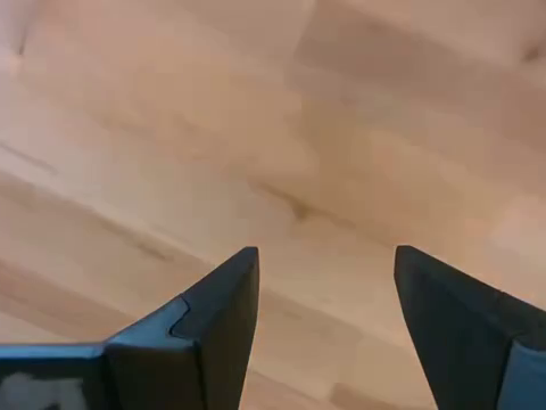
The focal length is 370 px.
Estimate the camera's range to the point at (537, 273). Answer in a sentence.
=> It's about 6.7 inches away.
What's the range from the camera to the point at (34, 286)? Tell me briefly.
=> About 8.2 inches from the camera.
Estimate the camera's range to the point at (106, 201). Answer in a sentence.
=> I'd say 7.6 inches.
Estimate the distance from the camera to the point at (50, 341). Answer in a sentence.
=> That's 8.3 inches.
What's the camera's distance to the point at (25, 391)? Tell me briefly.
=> Around 1.5 inches.
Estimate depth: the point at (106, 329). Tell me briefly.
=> Approximately 8.1 inches.
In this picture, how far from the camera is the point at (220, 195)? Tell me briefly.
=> Depth: 7.2 inches.
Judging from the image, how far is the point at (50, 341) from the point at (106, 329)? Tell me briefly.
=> Just about 1.3 inches.
